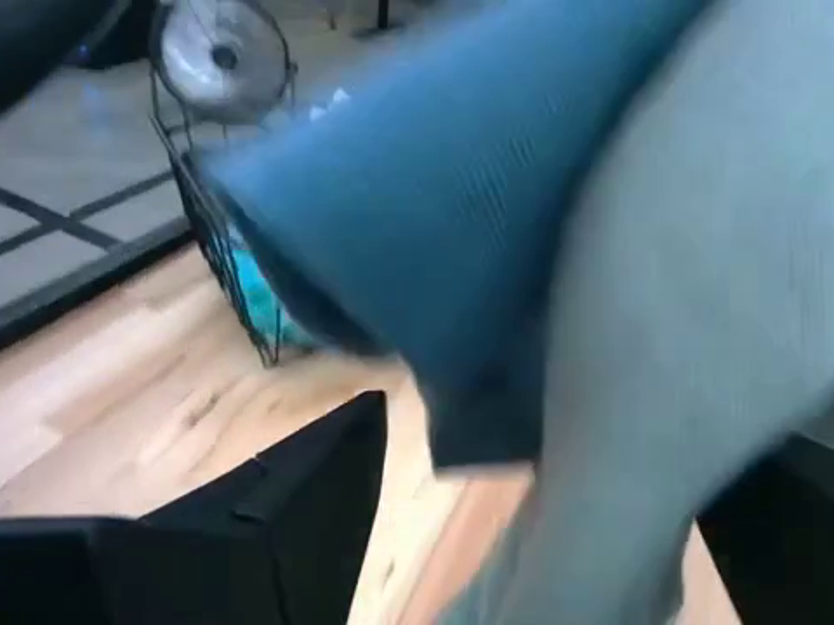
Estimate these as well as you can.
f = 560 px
From where this photo was taken, how far away is the cloth seen at x=741, y=205, in cm? Round it. From the lens, the cloth seen at x=741, y=205 is about 7 centimeters away.
Which vertical way does the arm shift, in its camera's picture, to aim straight at the cloth seen at x=741, y=205? The gripper, to aim squarely at the cloth seen at x=741, y=205, must move in the image up.
left or right of the gripper, the cloth seen at x=741, y=205? With respect to the fingers, the cloth seen at x=741, y=205 is located on the right.
